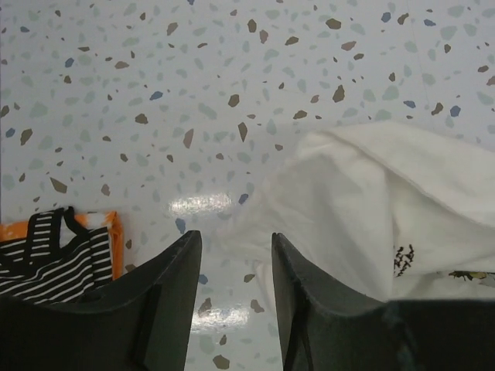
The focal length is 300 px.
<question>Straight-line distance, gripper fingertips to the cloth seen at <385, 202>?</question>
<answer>19.6 centimeters.</answer>
